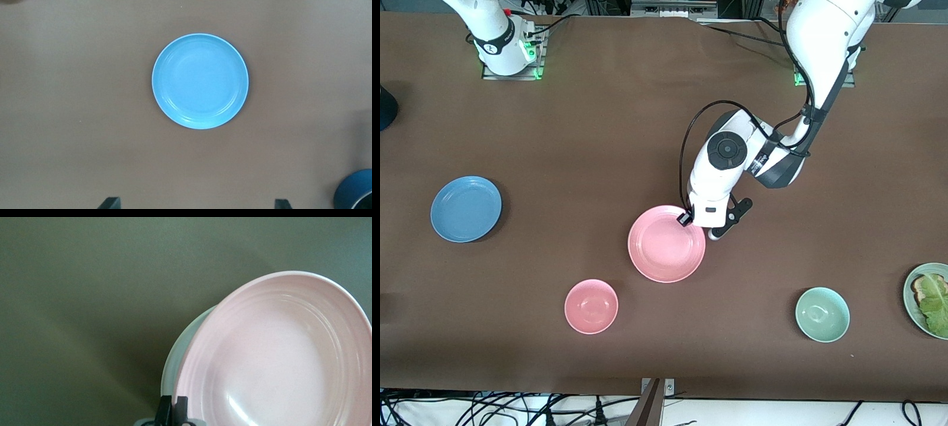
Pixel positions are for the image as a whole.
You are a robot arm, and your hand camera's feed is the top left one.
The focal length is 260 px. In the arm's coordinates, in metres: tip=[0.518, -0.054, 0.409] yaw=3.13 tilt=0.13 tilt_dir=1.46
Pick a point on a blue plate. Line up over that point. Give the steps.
Blue plate: pixel (201, 80)
Going straight down, the gripper lands at: (212, 91)
Gap right in the image ~ -0.024 m
Gap up in the image ~ 0.024 m
Image right, in the arm's axes = (cos(yaw), sin(yaw)) = (cos(3.13), sin(3.13)) = (-1.000, 0.012)
Image up, in the arm's axes = (-sin(yaw), cos(yaw)) = (-0.012, -1.000)
Move = gap right * image right + gap up * image up = -0.024 * (-1.000, 0.012) + 0.024 * (-0.012, -1.000) = (0.024, -0.024) m
Goal = tip + move = (0.518, -0.054) + (0.024, -0.024) = (0.542, -0.078) m
Distance to move = sqrt(0.024**2 + (-0.024)**2) = 0.034 m
Lined up already (within 0.02 m)? 0.034 >= 0.02, so no
